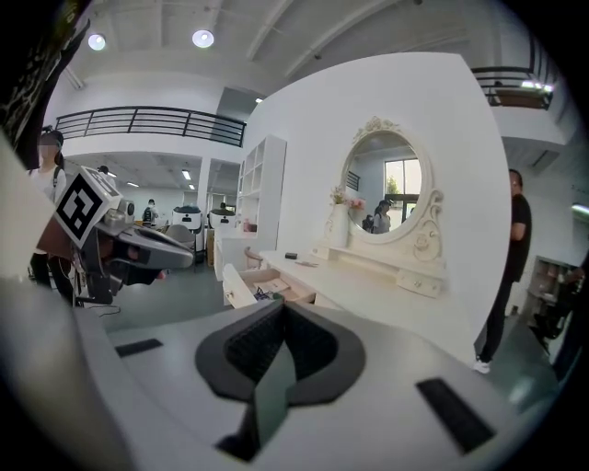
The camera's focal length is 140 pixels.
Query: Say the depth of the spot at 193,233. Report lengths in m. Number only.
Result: 2.188
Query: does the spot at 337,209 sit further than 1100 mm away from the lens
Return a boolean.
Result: false
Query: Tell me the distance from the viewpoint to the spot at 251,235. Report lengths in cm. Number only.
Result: 157.3
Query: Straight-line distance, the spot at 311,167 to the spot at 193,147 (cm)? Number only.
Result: 319.5
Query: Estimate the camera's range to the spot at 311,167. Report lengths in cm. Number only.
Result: 108.2
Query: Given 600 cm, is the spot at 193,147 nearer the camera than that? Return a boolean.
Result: true
